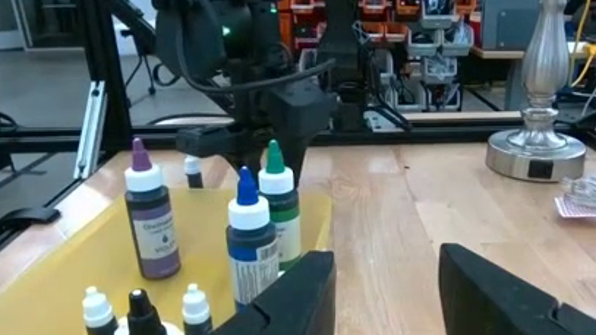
**What is the direct line distance between the spot at pixel <368, 3> and the spot at pixel <454, 293>, in millimetres? Answer in JSON.**
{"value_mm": 2220}

**By how much does the camera's distance to the spot at pixel <404, 10> exceed its distance to the spot at pixel <454, 293>, in millimetres? Answer in JSON.**
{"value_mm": 2056}

**How far away from the viewer does the spot at pixel <387, 250> sit, in millimetres? Answer in JSON.**
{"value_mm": 440}

